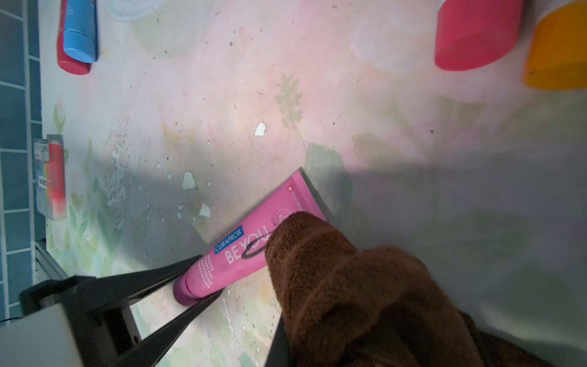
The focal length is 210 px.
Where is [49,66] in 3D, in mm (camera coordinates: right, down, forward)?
(-464, -216, 391)

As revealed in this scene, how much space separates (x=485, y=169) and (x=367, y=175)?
0.184 ft

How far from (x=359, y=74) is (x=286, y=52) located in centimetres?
6.0

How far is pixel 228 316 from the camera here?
0.194 meters

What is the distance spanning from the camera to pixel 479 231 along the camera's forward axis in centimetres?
10.5

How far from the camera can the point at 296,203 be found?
0.145 meters

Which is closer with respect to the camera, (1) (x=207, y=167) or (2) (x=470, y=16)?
(2) (x=470, y=16)

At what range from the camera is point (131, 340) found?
0.146m

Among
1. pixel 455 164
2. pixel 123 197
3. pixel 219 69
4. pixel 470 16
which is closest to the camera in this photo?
pixel 470 16

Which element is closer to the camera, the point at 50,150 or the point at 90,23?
the point at 90,23

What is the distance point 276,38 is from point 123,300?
0.212 metres

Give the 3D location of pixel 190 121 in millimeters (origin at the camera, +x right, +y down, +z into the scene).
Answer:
(-104, -62, 205)

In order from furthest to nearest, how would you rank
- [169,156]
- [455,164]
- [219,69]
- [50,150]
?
1. [50,150]
2. [169,156]
3. [219,69]
4. [455,164]

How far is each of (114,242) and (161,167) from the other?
16.6 centimetres

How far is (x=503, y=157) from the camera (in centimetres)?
9.9

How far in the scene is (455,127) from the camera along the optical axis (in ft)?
0.352

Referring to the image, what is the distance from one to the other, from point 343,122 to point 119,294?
189 mm

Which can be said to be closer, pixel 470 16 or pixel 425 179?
pixel 470 16

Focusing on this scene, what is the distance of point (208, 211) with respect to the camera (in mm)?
200

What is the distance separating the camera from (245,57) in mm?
171

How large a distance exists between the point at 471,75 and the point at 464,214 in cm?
6.6

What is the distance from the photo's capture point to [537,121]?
0.093 meters

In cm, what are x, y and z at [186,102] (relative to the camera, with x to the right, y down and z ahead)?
(-10.8, -8.0, 20.7)
